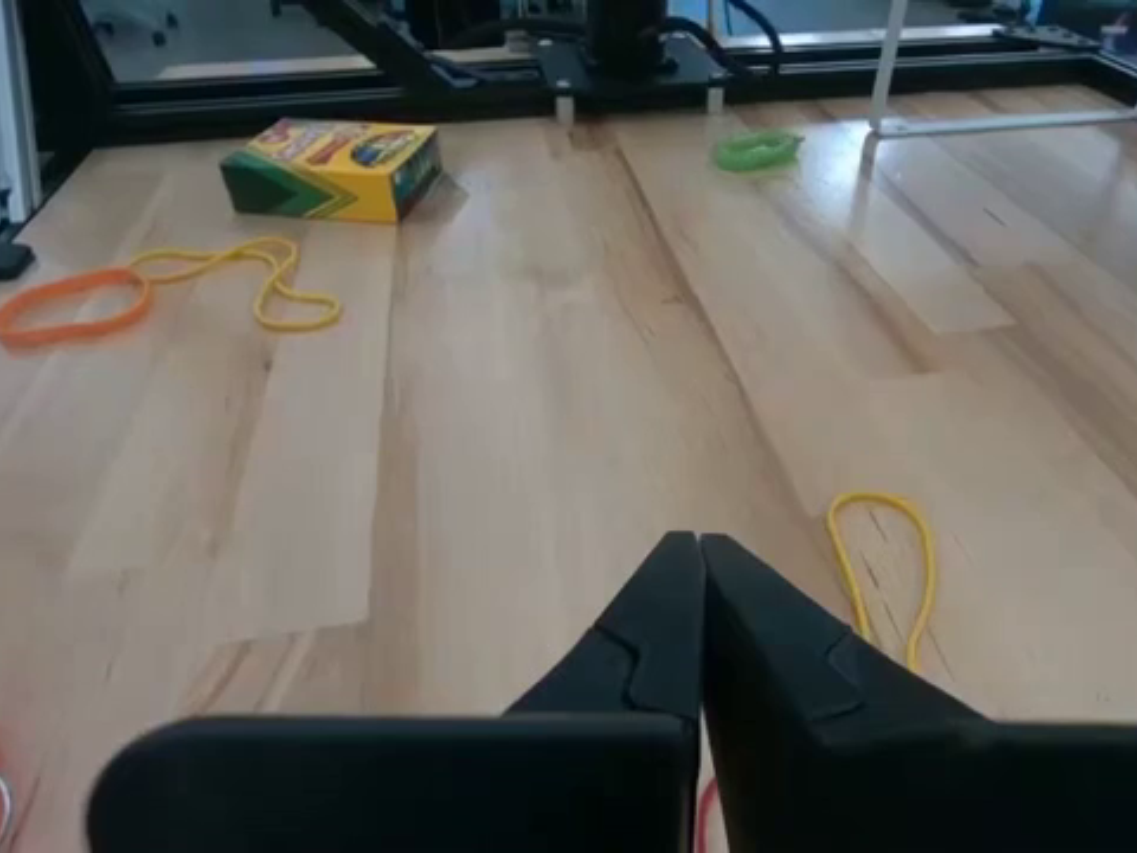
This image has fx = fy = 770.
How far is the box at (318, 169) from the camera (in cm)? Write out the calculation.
Actual size ≈ 11.2 cm
Endpoints: (221, 164), (436, 176)
Apparent size = √((436 − 221)² + (176 − 164)²) = 215 px
Distance from the camera = focal length × actual size ÷ apparent size = 770 × 11.2 ÷ 215 = 40.1 cm
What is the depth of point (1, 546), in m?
0.240
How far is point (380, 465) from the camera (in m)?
0.268
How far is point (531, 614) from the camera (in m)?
0.221
